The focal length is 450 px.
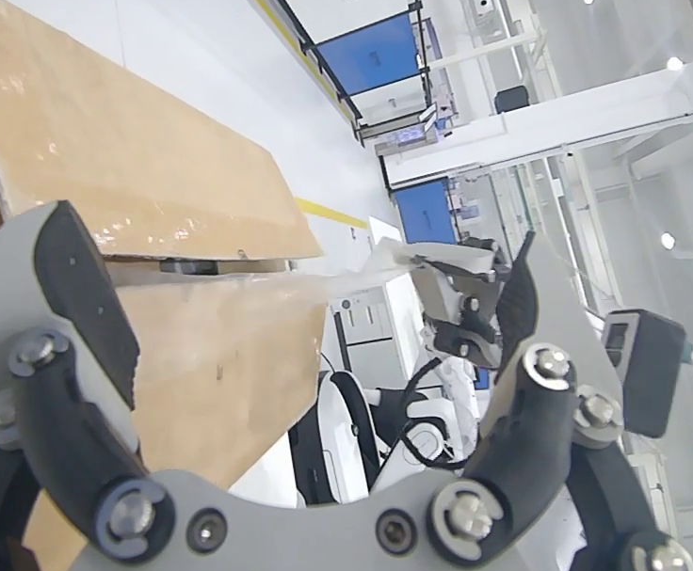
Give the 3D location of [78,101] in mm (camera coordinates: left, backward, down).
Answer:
(116, -173, -78)

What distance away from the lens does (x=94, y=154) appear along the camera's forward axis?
6.78 inches

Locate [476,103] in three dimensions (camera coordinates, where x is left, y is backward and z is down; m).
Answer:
(-2.200, -7.390, -3.047)

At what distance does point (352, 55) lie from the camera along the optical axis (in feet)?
14.684

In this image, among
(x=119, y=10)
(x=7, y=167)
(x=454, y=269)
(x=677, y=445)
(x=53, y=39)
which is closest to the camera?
(x=7, y=167)

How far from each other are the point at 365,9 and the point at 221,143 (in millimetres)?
4082

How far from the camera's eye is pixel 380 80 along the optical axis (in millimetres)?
5263

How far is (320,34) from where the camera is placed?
12.881 ft

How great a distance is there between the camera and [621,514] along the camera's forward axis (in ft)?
0.260

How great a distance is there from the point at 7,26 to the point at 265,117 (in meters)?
2.873

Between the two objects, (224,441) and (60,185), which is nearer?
(60,185)

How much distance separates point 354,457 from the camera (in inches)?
79.61

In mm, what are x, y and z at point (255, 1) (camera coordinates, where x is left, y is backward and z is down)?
(655, -2982, -2083)

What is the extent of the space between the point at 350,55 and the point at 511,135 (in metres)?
3.677

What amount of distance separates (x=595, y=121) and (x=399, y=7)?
426.6 cm

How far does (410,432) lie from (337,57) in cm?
385.3

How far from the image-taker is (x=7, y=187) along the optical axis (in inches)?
4.85

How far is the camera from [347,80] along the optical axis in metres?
5.050

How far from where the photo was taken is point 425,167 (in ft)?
24.839

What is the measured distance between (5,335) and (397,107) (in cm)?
681.1

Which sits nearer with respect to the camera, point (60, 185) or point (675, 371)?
point (60, 185)

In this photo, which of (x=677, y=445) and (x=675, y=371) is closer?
(x=675, y=371)

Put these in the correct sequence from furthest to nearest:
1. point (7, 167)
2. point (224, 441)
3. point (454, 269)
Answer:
1. point (454, 269)
2. point (224, 441)
3. point (7, 167)
